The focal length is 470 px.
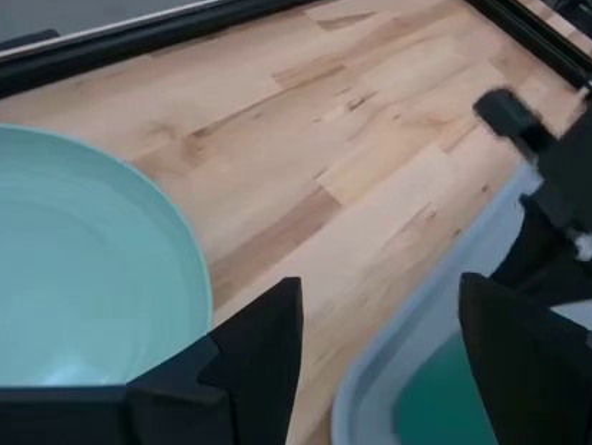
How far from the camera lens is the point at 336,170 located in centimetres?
42.2

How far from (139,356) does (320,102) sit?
29.3 cm

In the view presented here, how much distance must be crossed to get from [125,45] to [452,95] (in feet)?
1.180

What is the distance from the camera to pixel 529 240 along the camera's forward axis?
0.229 metres

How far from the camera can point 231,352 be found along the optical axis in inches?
2.76

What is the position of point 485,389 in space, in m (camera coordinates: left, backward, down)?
(-0.037, -0.089, 0.033)

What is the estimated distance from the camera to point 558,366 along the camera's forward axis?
6.3cm

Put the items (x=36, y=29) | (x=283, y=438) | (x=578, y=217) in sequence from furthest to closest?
(x=36, y=29) > (x=578, y=217) > (x=283, y=438)

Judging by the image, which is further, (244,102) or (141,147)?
(244,102)

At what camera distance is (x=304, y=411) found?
0.298 meters

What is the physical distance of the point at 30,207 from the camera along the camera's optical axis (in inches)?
12.65

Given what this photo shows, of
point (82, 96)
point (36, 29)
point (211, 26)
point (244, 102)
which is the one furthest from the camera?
point (36, 29)

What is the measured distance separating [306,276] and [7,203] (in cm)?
20.6

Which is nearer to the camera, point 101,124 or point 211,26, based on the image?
point 101,124

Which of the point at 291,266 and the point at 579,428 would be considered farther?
the point at 291,266

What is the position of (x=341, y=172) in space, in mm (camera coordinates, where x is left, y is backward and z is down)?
(-43, -421, -45)

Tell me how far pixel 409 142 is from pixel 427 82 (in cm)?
11.7

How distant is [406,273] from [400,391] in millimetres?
98

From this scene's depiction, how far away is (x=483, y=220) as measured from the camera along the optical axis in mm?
411

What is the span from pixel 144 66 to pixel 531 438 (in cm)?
42.9

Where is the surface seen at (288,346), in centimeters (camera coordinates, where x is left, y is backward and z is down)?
(0.1, -8.8, 2.3)

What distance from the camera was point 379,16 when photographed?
1.942ft

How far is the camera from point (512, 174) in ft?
1.506
